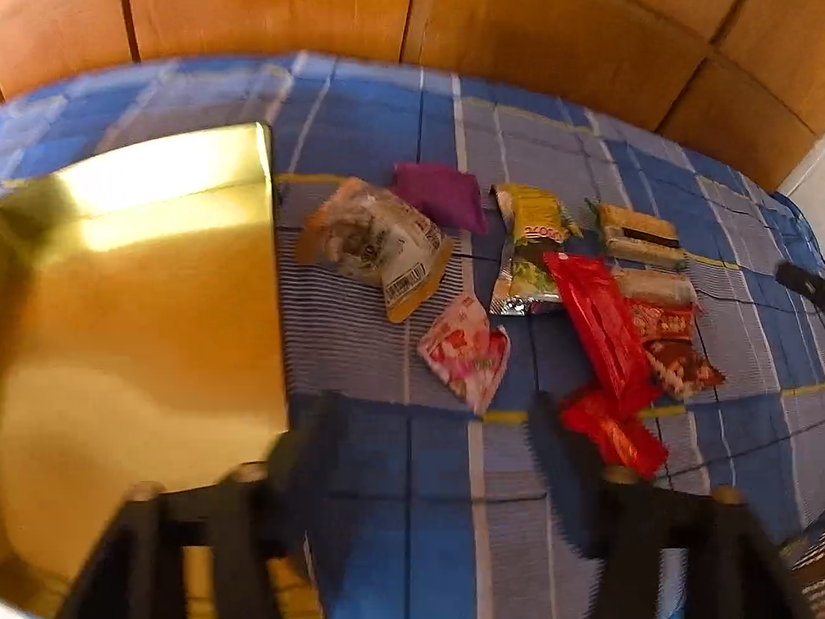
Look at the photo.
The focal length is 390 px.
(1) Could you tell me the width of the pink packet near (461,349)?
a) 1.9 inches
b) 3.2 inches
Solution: a
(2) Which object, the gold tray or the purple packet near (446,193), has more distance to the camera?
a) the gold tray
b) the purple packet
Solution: b
